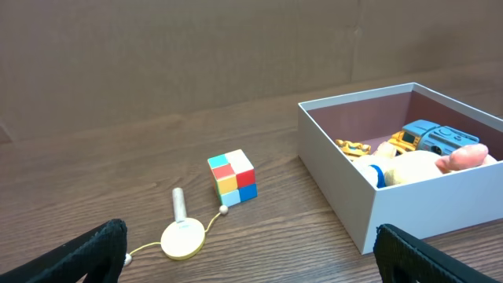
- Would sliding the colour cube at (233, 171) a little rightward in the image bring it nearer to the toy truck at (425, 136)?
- yes
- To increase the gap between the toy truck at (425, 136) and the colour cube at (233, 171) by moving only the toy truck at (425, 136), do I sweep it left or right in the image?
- right
